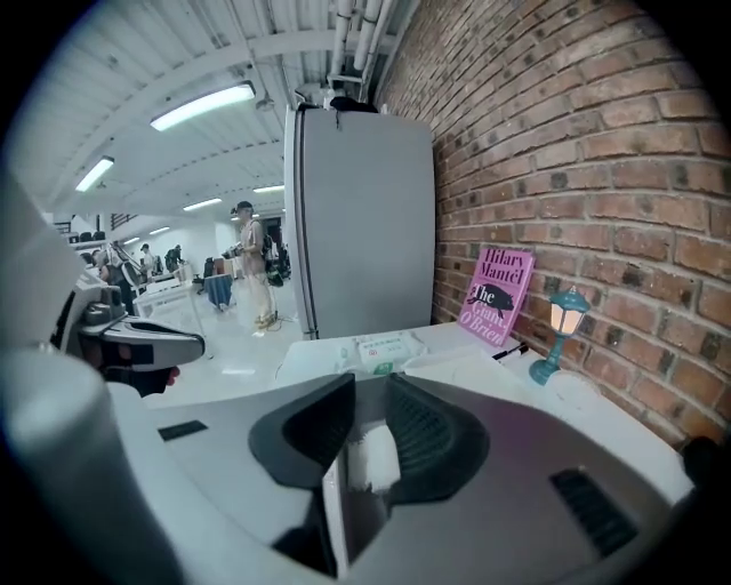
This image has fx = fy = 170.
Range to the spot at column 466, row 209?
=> The spot at column 466, row 209 lies at roughly 52.8 centimeters from the camera.
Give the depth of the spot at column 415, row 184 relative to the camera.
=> The spot at column 415, row 184 sits 56.8 centimeters from the camera.
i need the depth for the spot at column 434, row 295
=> From the viewpoint of this photo, the spot at column 434, row 295 is 81.2 centimeters away.
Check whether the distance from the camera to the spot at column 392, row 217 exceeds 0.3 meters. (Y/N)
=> Y
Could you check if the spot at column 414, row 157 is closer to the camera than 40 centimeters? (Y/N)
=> N
